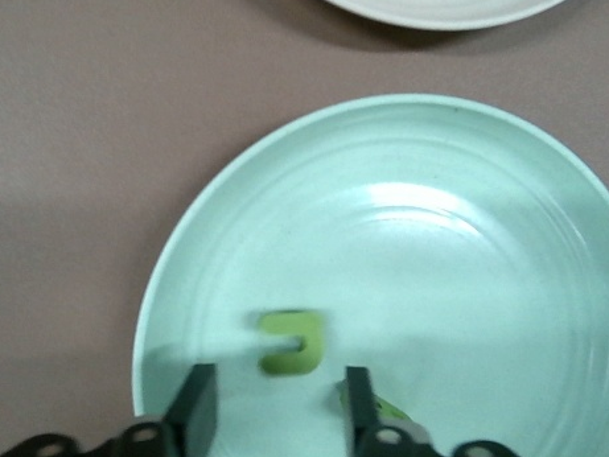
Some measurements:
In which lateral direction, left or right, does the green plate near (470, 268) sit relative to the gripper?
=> right
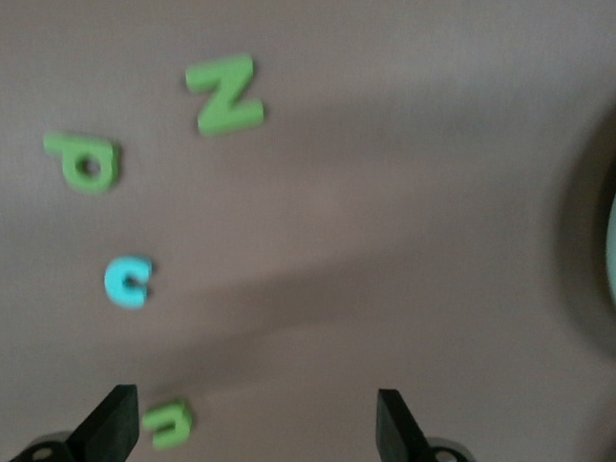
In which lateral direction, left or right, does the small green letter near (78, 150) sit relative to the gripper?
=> left
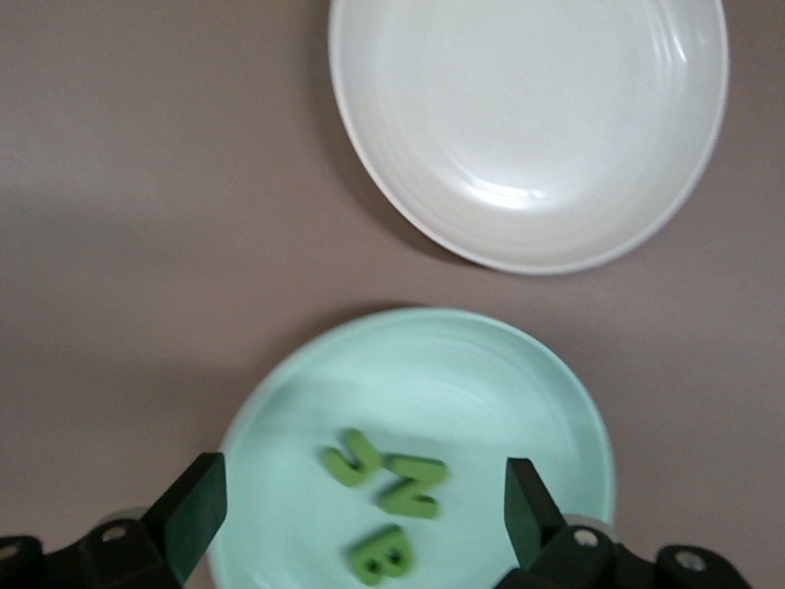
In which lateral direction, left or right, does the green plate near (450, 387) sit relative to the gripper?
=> right
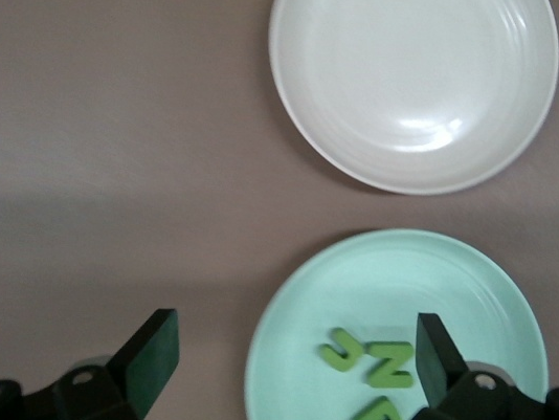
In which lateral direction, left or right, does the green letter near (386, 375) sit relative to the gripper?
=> right
